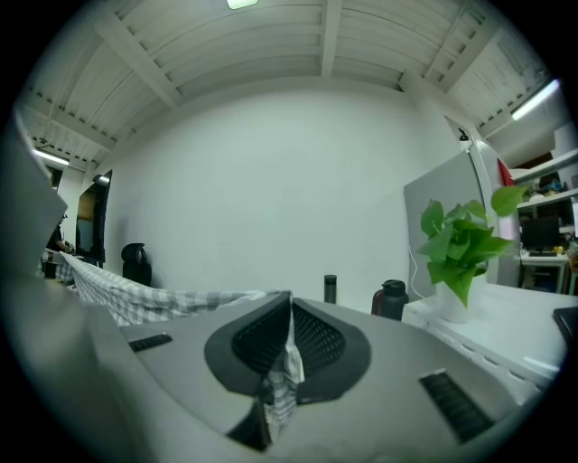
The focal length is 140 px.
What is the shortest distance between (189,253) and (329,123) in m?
1.348

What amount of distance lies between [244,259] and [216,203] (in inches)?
16.33

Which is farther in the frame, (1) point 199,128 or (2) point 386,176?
(1) point 199,128

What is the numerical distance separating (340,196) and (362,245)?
1.023 feet

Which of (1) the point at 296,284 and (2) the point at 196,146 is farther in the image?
(2) the point at 196,146

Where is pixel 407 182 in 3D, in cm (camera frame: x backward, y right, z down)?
(-73.1, 80.6, -32.7)

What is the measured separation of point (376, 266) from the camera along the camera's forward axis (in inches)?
27.94

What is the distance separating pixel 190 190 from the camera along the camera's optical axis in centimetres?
84.0

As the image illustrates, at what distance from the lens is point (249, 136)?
0.842 m

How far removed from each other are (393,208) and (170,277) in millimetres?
1638

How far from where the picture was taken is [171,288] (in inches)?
31.13

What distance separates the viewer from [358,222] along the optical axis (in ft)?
2.426

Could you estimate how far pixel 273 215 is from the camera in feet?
2.554

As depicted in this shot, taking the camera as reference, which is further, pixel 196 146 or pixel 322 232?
pixel 196 146

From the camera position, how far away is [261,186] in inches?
31.48

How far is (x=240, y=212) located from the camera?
0.794 metres

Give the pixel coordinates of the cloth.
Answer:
[125, 297]

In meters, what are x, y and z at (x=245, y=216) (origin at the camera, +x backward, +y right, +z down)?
(-0.790, -0.272, -0.079)
